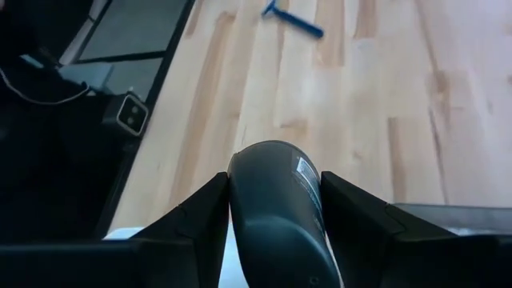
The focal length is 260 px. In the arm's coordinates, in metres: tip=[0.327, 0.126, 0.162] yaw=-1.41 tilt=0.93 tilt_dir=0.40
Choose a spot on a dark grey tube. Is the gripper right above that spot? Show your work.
Dark grey tube: at (276, 209)
Going straight down, the gripper lands at: (279, 186)
Gap right in the image ≈ 0.005 m
Gap up in the image ≈ -0.018 m
Image right, in the arm's axes = (cos(yaw), sin(yaw)) = (cos(-1.41), sin(-1.41)) = (0.160, -0.987)
Image up, in the arm's axes = (-sin(yaw), cos(yaw)) = (0.987, 0.160)
Move = gap right × image right + gap up × image up = 0.005 × (0.160, -0.987) + (-0.018) × (0.987, 0.160) = (-0.017, -0.008) m
New position = tip + move = (0.327, 0.126) + (-0.017, -0.008) = (0.310, 0.118) m
Length of the move = √((-0.017)² + (-0.008)²) = 0.019 m
Lined up (within 0.02 m)? 0.019 < 0.02, so yes
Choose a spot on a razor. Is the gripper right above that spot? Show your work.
Razor: at (292, 20)
Going straight down, the gripper lands at: (279, 186)
Gap right in the image ≈ 0.000 m
Gap up in the image ≈ 0.324 m
Image right, in the arm's axes = (cos(yaw), sin(yaw)) = (cos(-1.41), sin(-1.41)) = (0.160, -0.987)
Image up, in the arm's axes = (-sin(yaw), cos(yaw)) = (0.987, 0.160)
Move = gap right × image right + gap up × image up = 0.000 × (0.160, -0.987) + 0.324 × (0.987, 0.160) = (0.320, 0.052) m
New position = tip + move = (0.327, 0.126) + (0.320, 0.052) = (0.647, 0.178) m
Length of the move = √(0.320² + 0.052²) = 0.324 m
Lined up (within 0.02 m)? 0.324 ≥ 0.02, so no
